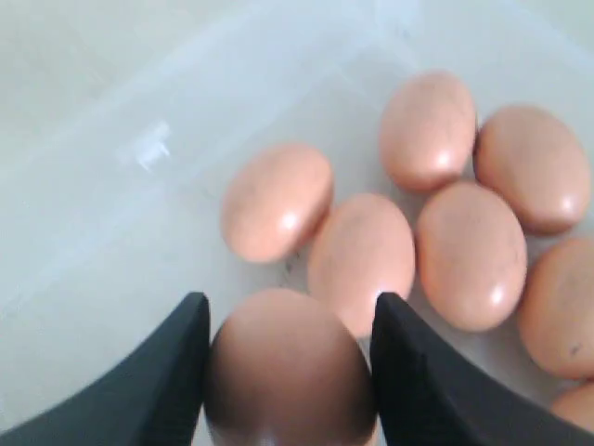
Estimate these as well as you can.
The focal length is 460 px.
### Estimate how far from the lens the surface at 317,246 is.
0.189 m

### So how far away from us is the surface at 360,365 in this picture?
0.102 m

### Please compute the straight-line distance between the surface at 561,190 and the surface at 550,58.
0.117 m

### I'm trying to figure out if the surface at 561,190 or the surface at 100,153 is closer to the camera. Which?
the surface at 561,190

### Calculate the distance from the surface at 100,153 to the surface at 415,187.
0.169 m

